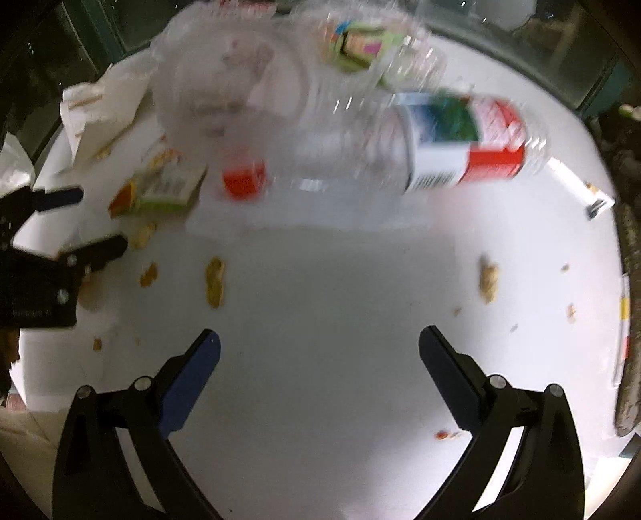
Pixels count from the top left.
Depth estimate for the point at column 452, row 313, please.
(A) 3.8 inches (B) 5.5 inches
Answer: B
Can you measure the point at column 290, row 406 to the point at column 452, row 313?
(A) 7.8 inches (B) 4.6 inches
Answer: B
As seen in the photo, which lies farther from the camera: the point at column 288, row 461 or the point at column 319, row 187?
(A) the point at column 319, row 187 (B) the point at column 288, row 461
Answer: A
